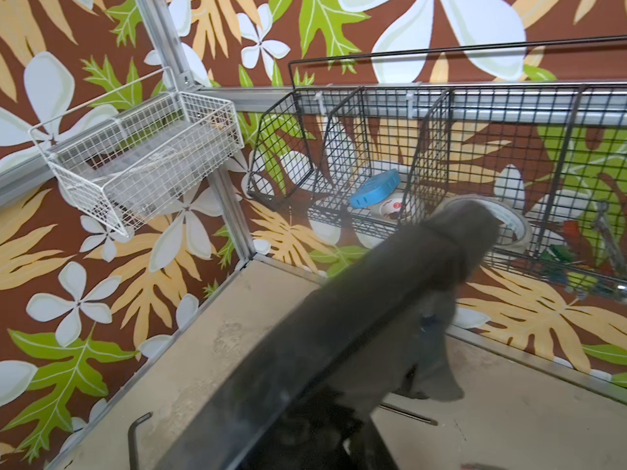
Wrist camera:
How far off is pixel (338, 134) from whoever took this picture? In cm, please.
52 cm
How far off is pixel (434, 66) from whoever took this picture? In cm, please.
39 cm
How far off is pixel (97, 68) from whoever took this picture? In cm, please.
52 cm
